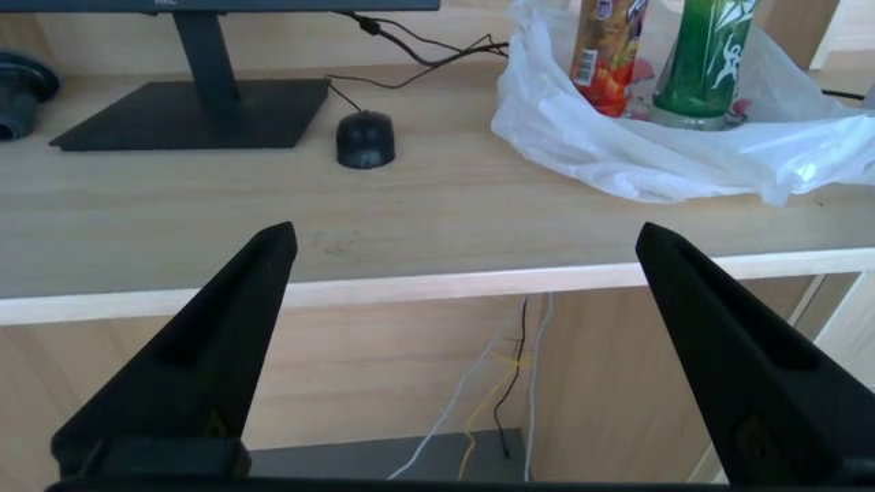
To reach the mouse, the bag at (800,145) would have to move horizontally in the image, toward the left.
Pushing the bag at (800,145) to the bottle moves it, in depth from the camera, farther
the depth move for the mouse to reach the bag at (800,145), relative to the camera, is closer
